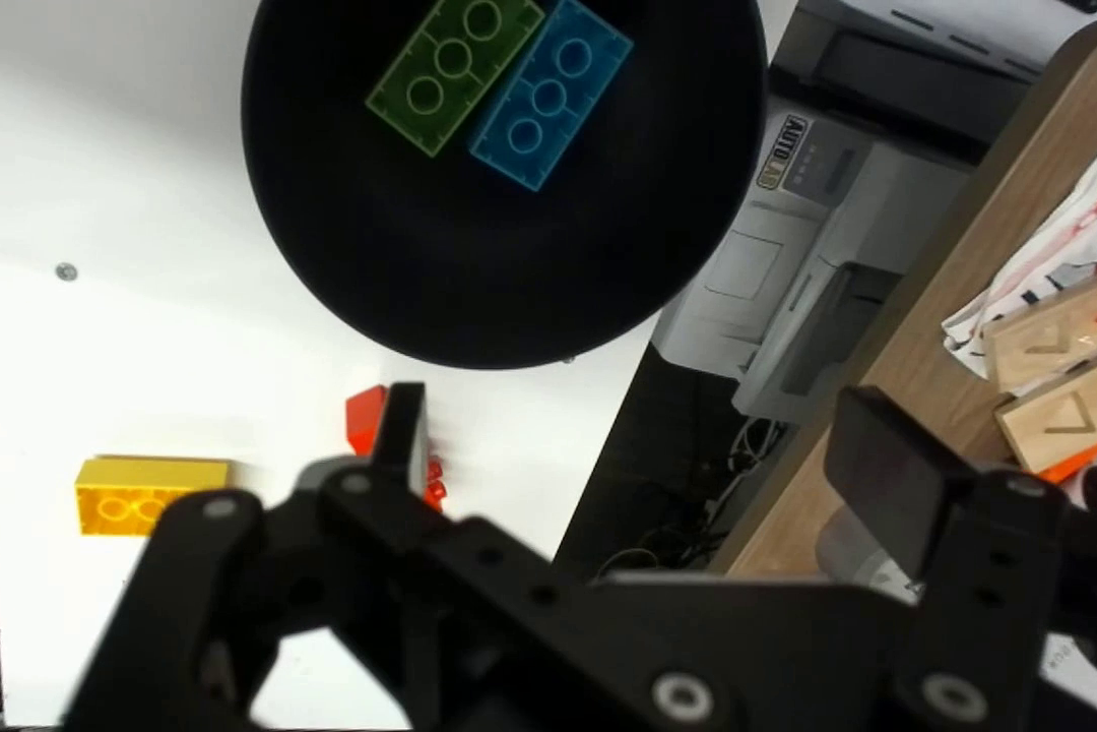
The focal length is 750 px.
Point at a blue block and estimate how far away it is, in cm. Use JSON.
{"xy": [554, 96], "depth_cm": 27.4}
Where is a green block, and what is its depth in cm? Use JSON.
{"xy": [451, 72], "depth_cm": 26.5}
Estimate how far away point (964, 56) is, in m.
0.799
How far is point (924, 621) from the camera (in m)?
0.077
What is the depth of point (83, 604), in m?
0.400
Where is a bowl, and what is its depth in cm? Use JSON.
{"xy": [508, 273], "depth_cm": 31.4}
